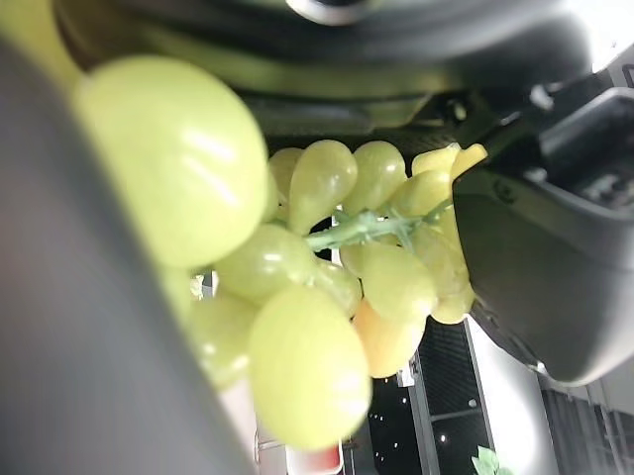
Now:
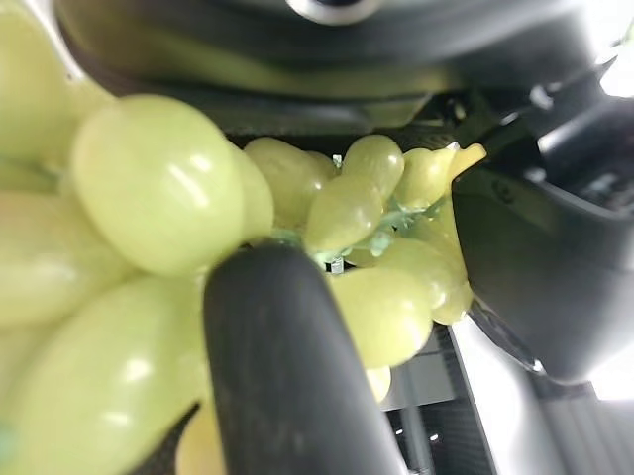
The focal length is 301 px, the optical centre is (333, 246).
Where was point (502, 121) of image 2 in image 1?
on the gripper
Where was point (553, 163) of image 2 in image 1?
on the gripper
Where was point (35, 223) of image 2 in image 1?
out of view
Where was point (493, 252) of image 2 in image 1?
on the gripper
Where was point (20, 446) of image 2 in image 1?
out of view
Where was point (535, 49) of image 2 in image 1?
on the gripper
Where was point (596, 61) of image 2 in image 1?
on the gripper
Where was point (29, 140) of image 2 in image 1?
out of view
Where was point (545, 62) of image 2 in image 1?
on the gripper
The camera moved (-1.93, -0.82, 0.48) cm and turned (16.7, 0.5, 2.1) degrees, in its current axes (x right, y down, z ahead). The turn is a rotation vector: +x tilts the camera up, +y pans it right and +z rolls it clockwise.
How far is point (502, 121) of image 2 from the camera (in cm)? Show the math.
Same point in image 1: it moves with the camera, so can't triangulate
Depth by eye ≈ 5.9 cm
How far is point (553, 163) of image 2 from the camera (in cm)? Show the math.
Same point in image 1: it moves with the camera, so can't triangulate
Depth by eye ≈ 5.7 cm
